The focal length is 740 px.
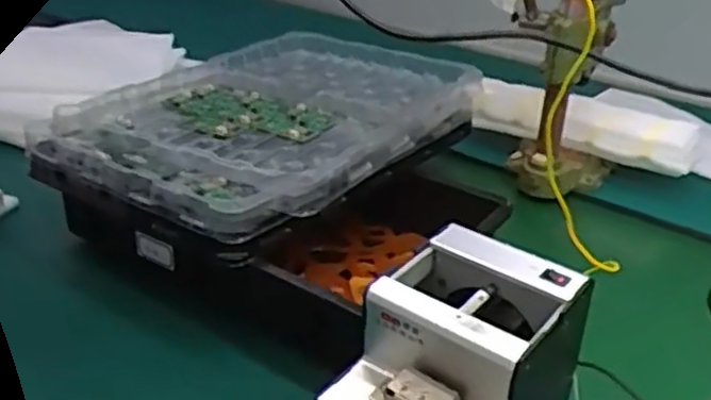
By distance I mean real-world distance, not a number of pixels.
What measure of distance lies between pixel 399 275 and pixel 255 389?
0.644ft

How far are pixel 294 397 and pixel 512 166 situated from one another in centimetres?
60.7

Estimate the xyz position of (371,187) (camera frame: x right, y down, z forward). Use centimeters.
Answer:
(2.0, -1.5, 89.1)

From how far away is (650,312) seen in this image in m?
0.961

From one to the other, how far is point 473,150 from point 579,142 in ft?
0.555

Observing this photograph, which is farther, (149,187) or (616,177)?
(616,177)

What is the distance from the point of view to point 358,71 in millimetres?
1174

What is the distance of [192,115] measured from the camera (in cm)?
91.0

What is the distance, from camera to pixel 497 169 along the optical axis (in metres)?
1.108

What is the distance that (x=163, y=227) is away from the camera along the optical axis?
2.385ft

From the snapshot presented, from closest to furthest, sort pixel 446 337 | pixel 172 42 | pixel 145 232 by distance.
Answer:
pixel 446 337 → pixel 145 232 → pixel 172 42

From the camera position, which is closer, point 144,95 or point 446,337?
point 446,337

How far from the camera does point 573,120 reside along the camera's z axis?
1.071 metres

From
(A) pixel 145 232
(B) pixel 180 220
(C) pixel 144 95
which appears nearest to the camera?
(B) pixel 180 220

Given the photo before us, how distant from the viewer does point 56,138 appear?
0.812 metres

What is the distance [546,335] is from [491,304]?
0.079 m

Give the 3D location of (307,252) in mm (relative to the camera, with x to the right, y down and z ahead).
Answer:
(-57, 62, 877)

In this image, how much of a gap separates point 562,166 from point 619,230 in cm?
12.4

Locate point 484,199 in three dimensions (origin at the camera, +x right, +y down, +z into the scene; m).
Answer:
(0.155, -0.001, 0.890)

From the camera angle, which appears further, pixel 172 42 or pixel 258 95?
pixel 172 42

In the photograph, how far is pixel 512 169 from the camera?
3.728 ft

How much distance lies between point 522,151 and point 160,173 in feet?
1.878

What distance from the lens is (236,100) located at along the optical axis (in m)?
0.977
